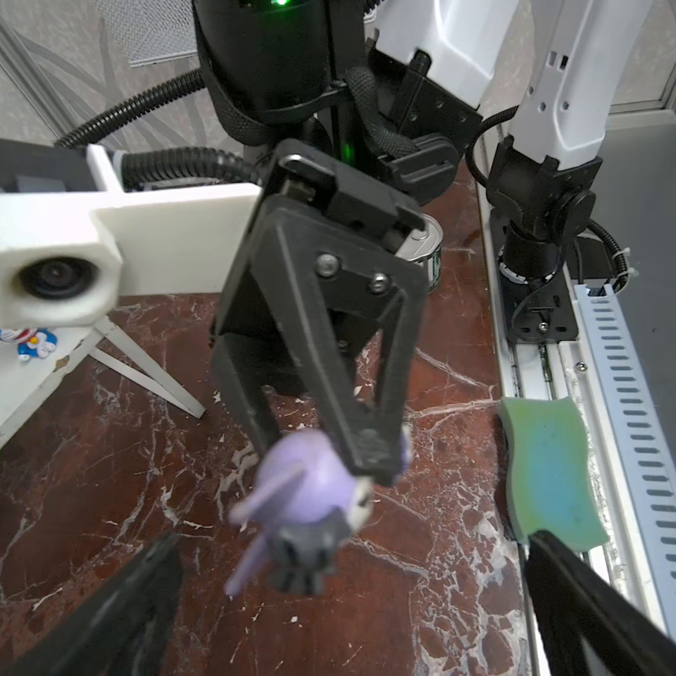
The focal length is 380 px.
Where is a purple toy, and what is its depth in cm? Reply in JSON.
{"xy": [309, 503], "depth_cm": 9.8}
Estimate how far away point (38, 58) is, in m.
0.63
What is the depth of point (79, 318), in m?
0.12
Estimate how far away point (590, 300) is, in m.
0.42
